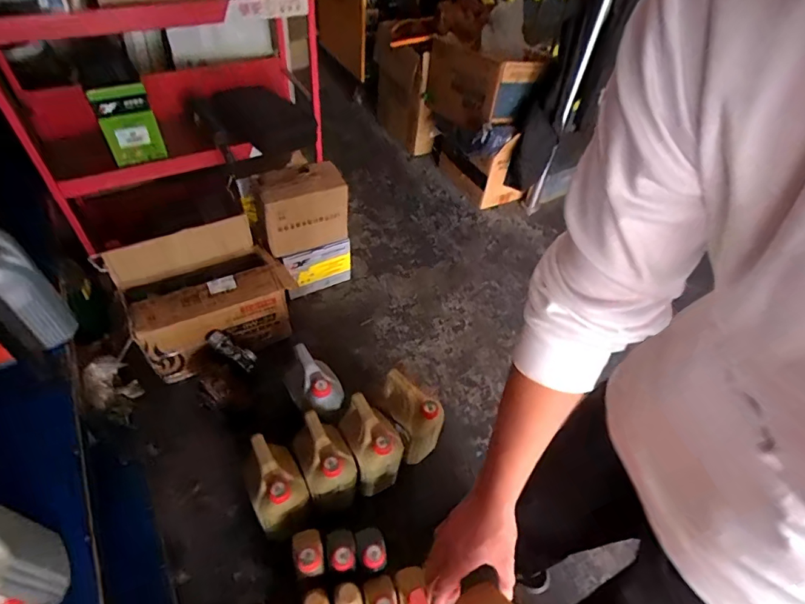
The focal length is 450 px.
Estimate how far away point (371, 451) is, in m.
1.131
